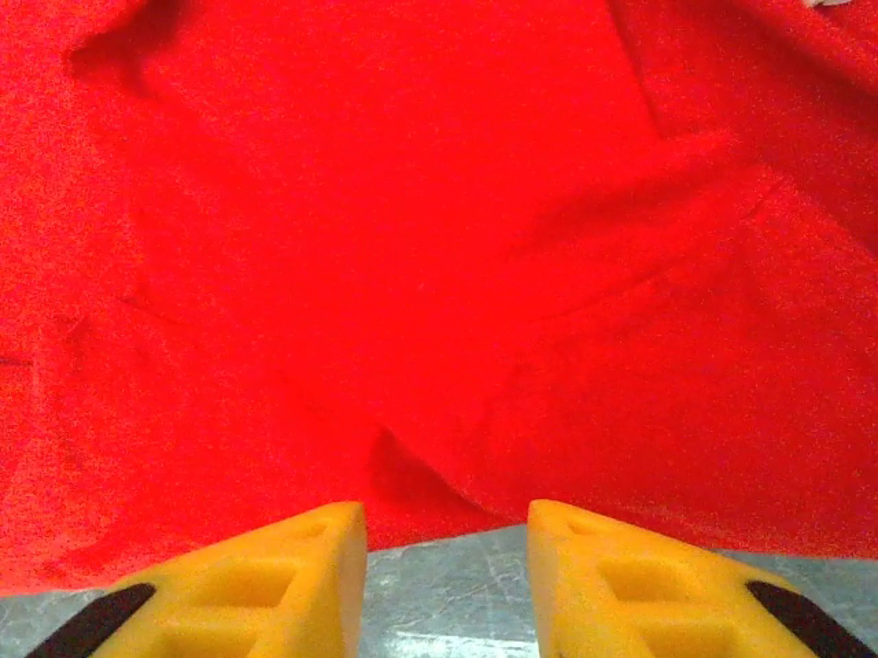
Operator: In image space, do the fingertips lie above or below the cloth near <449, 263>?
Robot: Below
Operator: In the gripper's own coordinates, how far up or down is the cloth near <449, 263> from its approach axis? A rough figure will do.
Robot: 1 in up
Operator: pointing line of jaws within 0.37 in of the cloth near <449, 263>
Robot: No
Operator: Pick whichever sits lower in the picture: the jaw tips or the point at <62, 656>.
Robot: The point at <62, 656>
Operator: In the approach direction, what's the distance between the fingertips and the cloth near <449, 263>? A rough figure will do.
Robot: Around 3 in
